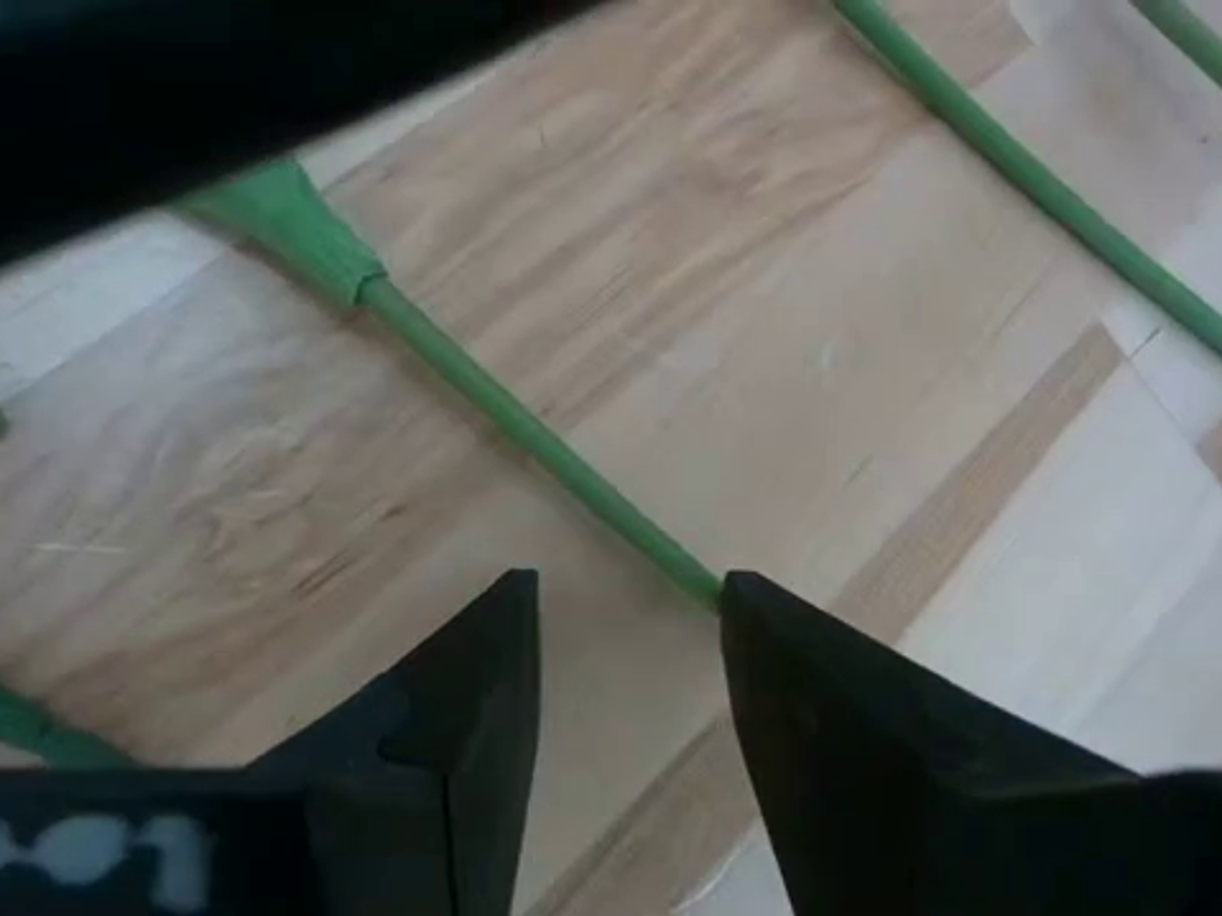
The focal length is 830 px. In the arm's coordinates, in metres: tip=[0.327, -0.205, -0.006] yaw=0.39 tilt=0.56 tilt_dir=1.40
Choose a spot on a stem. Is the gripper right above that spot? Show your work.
Stem: pixel (534, 437)
Where the gripper would land: (623, 609)
Error right in the image ≈ -0.013 m
Error up in the image ≈ 0.024 m
Image right, in the arm's axes = (cos(yaw), sin(yaw)) = (cos(0.39), sin(0.39)) = (0.925, 0.380)
Image up, in the arm's axes = (-sin(yaw), cos(yaw)) = (-0.380, 0.925)
Move = error right * image right + error up * image up = -0.013 * (0.925, 0.380) + 0.024 * (-0.380, 0.925) = (-0.021, 0.017) m
Goal = tip + move = (0.327, -0.205) + (-0.021, 0.017) = (0.306, -0.188) m
Distance to move = sqrt((-0.021)^2 + 0.017^2) = 0.027 m
Lined up (within 0.02 m)? 0.027 >= 0.02, so no
